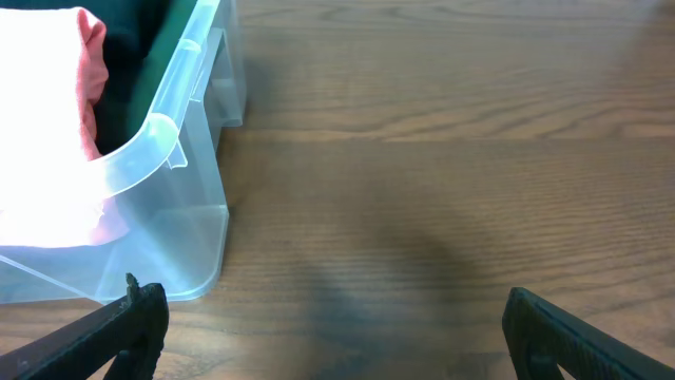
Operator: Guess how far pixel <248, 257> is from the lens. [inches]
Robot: Around 9.5 inches.
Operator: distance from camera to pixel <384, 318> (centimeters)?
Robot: 21.3 centimeters or so.
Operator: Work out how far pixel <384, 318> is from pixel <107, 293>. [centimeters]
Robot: Roughly 17.5 centimeters in a straight line.
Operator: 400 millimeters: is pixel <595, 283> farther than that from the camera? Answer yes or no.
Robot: no
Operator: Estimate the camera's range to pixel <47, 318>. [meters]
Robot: Somewhere near 0.216 meters.
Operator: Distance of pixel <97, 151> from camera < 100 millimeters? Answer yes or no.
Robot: no
